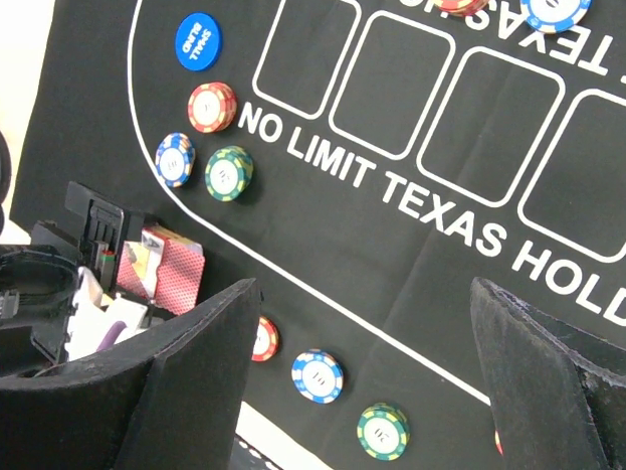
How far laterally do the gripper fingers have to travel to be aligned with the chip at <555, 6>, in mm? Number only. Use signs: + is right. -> 117
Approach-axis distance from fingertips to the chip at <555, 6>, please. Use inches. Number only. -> 7.8
